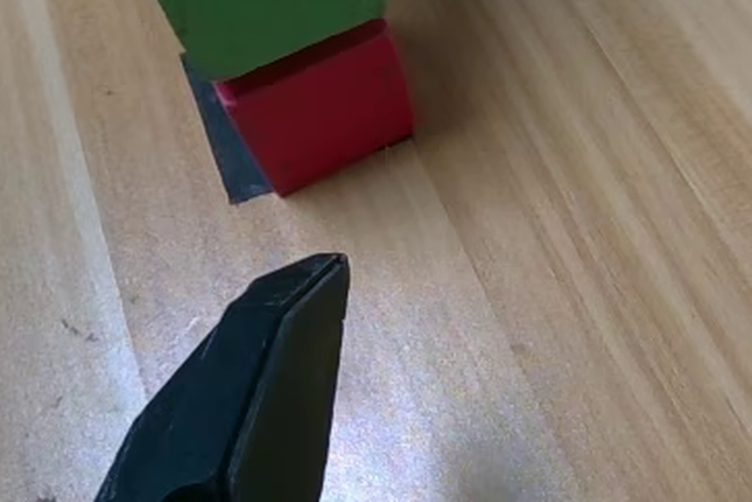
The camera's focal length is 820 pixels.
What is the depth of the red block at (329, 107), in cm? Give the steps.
Physical size ≈ 3.9 cm
Opposite edges: (245, 143), (404, 77)
Apparent size = √((404 - 245)² + (143 - 77)²) = 172 px
Distance from the camera = focal length × physical size / apparent size = 820 × 3.9 / 172 = 18.6 cm
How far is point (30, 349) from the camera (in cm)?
18.8
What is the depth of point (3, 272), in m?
0.197
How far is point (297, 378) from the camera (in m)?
0.098
